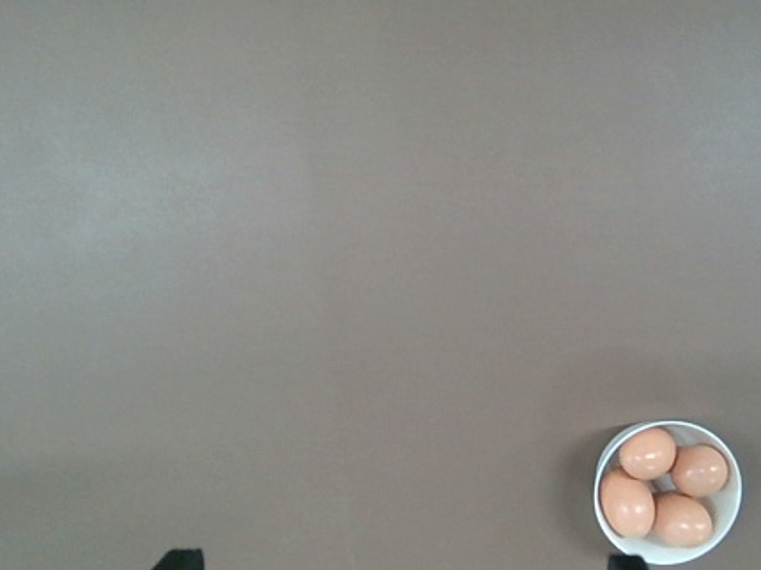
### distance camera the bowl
Looks like 56.2 cm.

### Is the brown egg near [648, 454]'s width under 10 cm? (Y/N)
Y.

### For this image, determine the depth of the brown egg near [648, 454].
Close to 53.7 cm.

